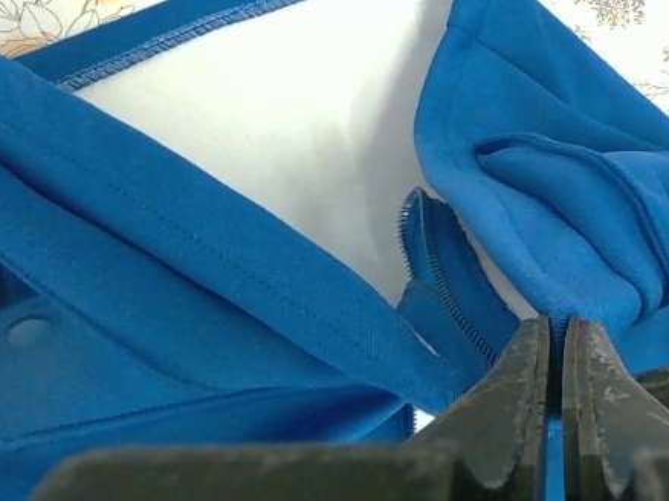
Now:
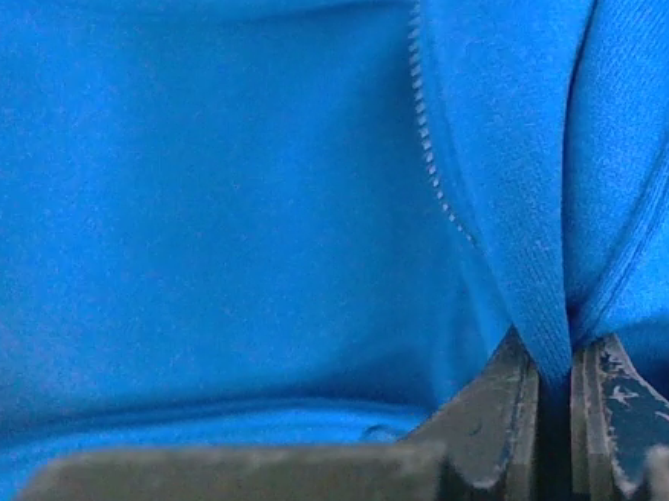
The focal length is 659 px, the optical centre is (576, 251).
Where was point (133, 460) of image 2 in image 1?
on the gripper
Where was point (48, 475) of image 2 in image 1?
on the gripper
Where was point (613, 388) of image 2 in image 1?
on the gripper
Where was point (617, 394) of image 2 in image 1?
on the gripper
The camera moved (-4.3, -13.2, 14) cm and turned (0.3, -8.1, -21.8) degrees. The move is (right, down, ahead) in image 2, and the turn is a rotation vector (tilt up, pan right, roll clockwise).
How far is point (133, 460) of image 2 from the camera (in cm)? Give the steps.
Same point in image 1: it moves with the camera, so can't triangulate
Estimated depth: about 3.2 cm
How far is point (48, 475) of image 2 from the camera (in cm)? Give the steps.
Same point in image 1: it moves with the camera, so can't triangulate
Estimated depth: about 3.2 cm
